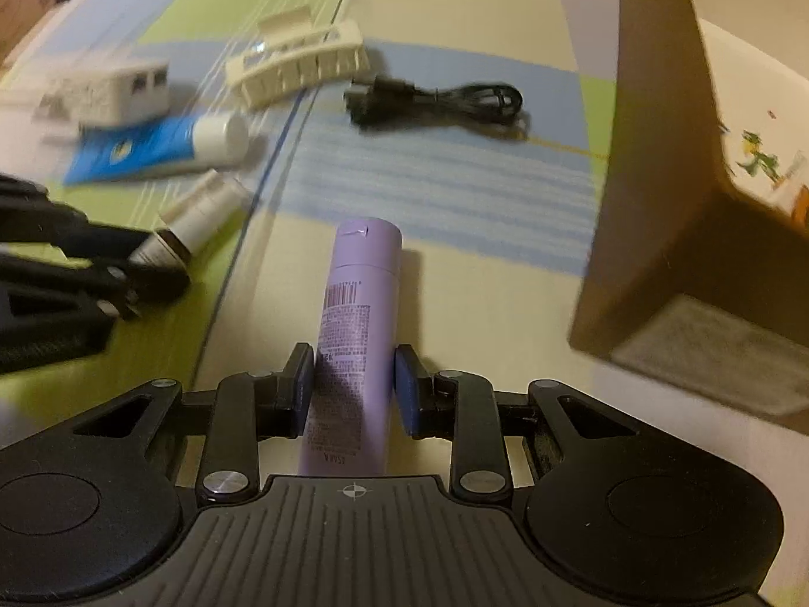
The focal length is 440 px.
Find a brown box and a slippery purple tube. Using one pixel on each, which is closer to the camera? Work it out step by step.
Brown box: pixel (665, 137), depth ≈ 10.7 cm
Slippery purple tube: pixel (354, 314), depth ≈ 13.7 cm
Compare the depths: 10.7 < 13.7
Closer: brown box
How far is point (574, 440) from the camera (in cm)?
6.4
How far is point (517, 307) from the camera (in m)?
0.18
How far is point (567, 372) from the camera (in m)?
0.16
